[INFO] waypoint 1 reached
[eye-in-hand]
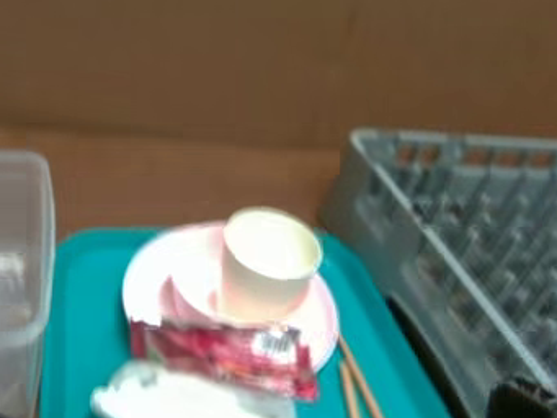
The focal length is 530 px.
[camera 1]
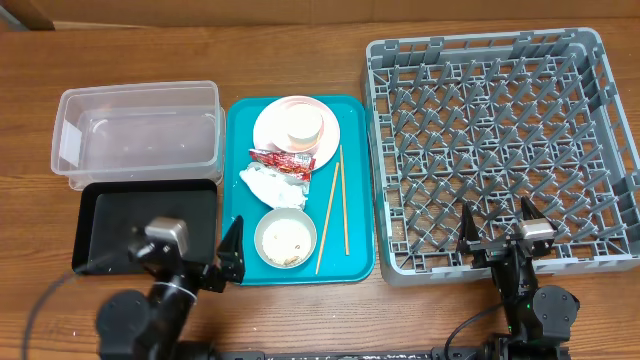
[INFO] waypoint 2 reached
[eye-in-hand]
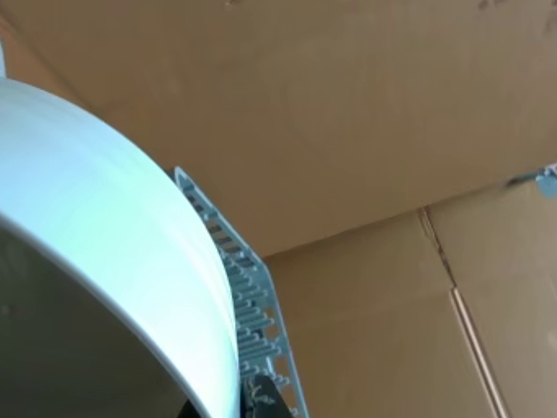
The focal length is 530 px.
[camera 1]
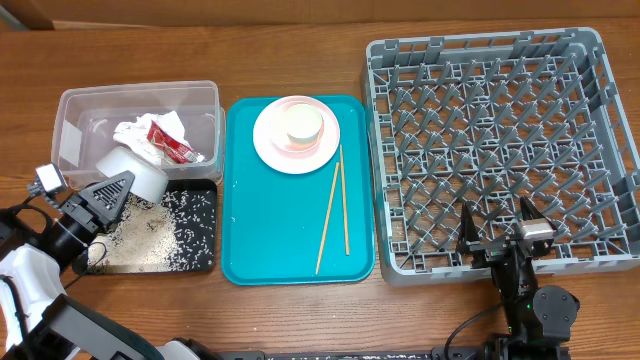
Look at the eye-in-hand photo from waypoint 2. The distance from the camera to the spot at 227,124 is 30.9 inches.
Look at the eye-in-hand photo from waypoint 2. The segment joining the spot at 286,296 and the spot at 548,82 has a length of 28.1 inches.
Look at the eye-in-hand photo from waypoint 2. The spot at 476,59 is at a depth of 31.9 inches.
